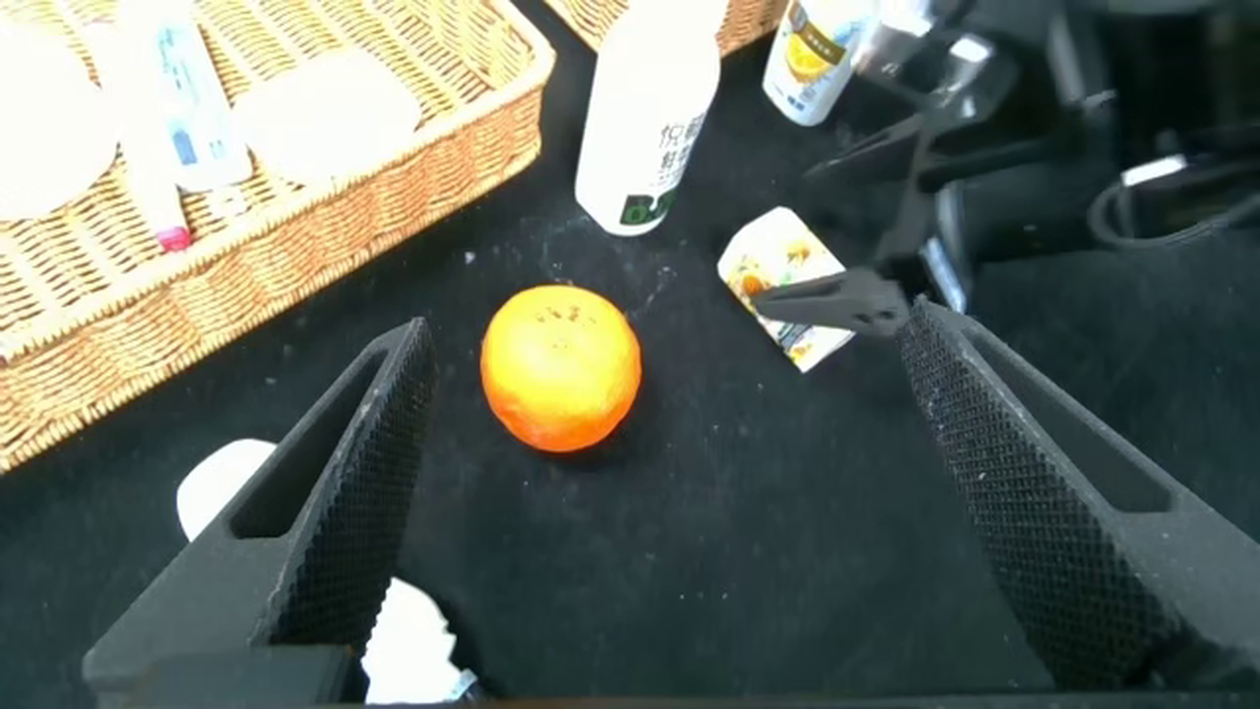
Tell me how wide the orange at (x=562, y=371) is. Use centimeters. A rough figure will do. Around 7 cm.
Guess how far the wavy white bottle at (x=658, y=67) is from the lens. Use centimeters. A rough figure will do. Around 28 cm.
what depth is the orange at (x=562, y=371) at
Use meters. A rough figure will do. Around 0.26 m.
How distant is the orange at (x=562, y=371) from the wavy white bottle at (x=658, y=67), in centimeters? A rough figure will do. Around 14 cm.
